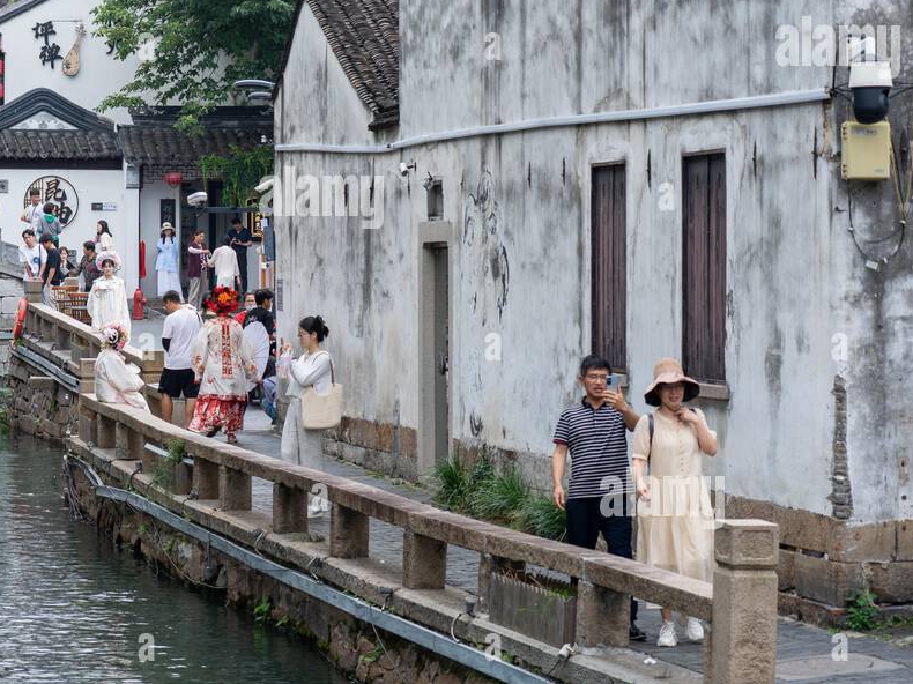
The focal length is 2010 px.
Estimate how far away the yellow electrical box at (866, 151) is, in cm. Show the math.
Edge pixels: (866, 124), (866, 181)
Actual size ≈ 34.7 cm
Size in pixels = 181 - 124 = 57 px
Distance from the camera = focal length * actual size / size in pixels = 2010 * 34.7 / 57 = 1223.6 cm
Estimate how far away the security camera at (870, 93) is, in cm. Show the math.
Edge pixels: (870, 61), (870, 125)
Actual size ≈ 38.1 cm
Size in pixels = 125 - 61 = 64 px
Distance from the camera = focal length * actual size / size in pixels = 2010 * 38.1 / 64 = 1196.6 cm
